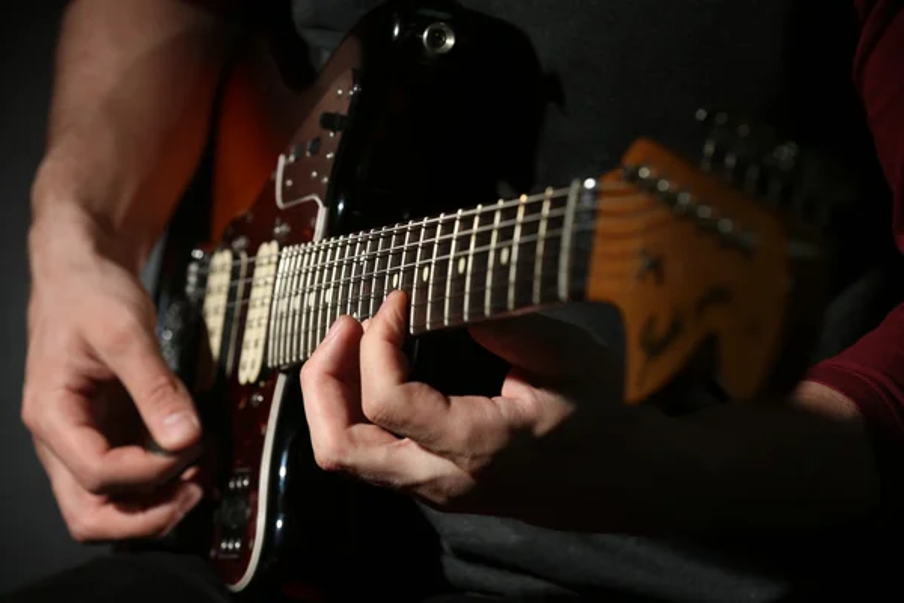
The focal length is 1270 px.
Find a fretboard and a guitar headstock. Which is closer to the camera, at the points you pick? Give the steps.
Fretboard: pixel (433, 270), depth ~ 74.8 cm
Guitar headstock: pixel (707, 267), depth ~ 60.7 cm
Comparison: 60.7 < 74.8
Closer: guitar headstock
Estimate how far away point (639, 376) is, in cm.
62.9
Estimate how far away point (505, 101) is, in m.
0.96
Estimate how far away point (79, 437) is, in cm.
100.1
